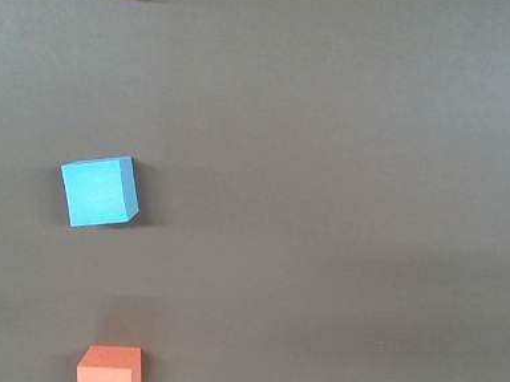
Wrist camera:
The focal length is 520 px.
> What's the minimum gripper opening that fits around the blue block near (101, 192)? Report lengths in cm. Answer in JSON.
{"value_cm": 6.9}
